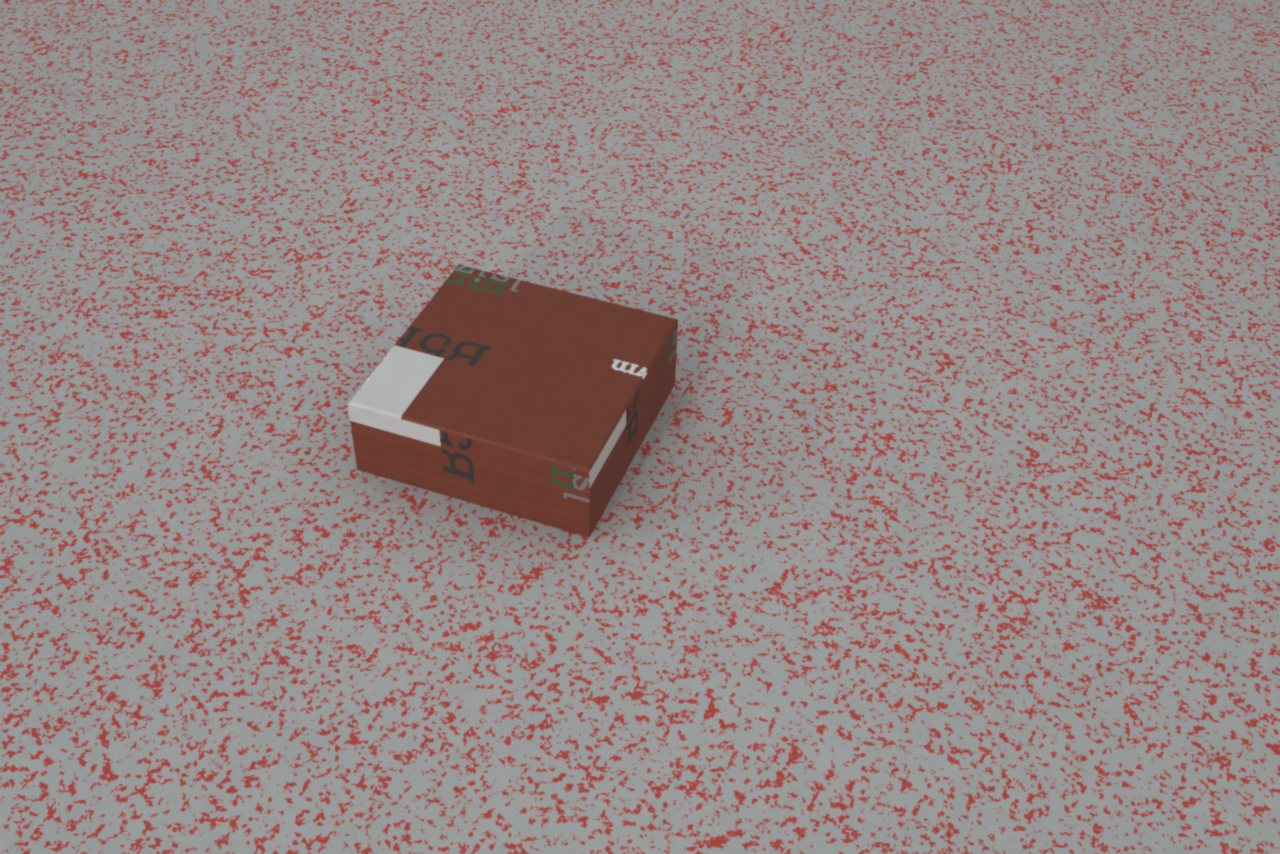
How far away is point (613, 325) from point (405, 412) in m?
0.07

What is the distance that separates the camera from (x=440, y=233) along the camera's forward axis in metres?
0.57

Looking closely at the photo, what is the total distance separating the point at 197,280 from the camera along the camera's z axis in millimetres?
548

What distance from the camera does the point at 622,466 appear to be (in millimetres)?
473

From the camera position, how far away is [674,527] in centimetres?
46.3

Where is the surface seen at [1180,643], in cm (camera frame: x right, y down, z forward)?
(15.3, 6.1, 43.4)

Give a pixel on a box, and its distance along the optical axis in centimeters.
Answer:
[516,398], 46.1 centimeters

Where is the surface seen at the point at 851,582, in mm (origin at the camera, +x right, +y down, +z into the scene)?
(62, 46, 448)

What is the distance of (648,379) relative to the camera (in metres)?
0.48

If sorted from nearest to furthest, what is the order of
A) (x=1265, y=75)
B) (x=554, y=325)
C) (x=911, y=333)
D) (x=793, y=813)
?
(x=793, y=813)
(x=554, y=325)
(x=911, y=333)
(x=1265, y=75)

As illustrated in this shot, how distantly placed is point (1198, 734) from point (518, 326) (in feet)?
0.77

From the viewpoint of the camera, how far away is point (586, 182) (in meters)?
0.60

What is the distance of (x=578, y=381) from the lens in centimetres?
46.8

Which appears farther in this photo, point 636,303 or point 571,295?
point 636,303

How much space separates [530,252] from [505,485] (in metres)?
0.14

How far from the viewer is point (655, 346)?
48.1 cm

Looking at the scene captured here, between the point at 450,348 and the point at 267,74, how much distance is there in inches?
9.48

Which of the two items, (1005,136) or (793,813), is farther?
(1005,136)
